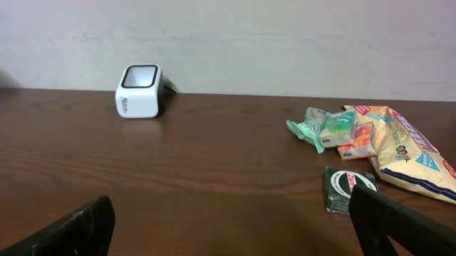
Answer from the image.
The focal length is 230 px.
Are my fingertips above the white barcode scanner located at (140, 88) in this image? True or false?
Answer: False
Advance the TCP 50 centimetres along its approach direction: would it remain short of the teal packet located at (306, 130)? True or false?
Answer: False
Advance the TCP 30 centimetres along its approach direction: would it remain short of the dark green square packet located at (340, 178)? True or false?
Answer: False
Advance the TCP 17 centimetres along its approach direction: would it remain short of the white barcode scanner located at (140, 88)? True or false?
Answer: True
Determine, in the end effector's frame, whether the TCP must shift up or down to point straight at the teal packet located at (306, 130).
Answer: Down
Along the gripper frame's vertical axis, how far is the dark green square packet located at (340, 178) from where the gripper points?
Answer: Down 12.5 centimetres
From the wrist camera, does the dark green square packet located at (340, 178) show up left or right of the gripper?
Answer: right
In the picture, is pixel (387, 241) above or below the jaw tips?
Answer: Below
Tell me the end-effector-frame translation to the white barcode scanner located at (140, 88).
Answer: Left 18.3 centimetres; down 5.6 centimetres; forward 40.0 centimetres
